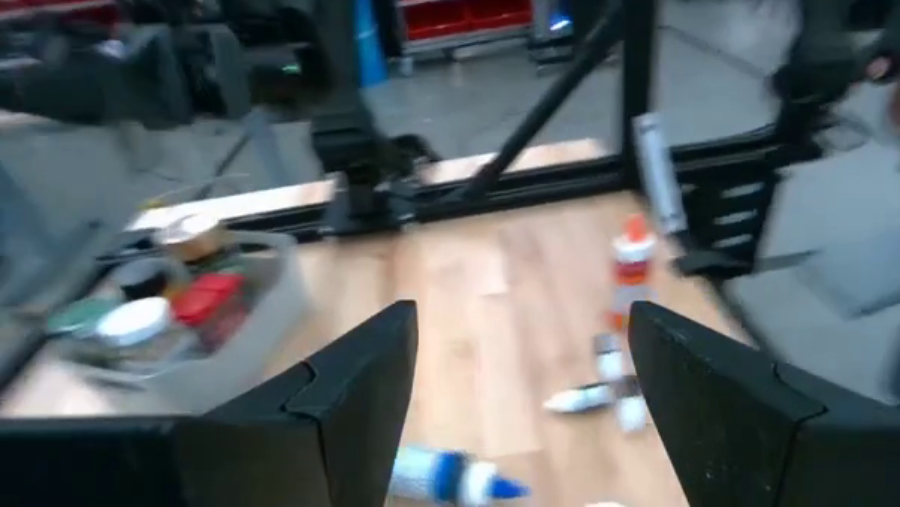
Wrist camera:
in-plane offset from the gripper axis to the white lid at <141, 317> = Left: 0.286m / down: 0.134m
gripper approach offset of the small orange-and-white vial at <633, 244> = 0.289m
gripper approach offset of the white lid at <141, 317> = 0.245m
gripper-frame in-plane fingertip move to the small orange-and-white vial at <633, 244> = Right: 0.117m / down: 0.087m
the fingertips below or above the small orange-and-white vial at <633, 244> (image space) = Below
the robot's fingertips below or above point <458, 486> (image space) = Above
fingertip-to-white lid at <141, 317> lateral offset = Left: 0.286m
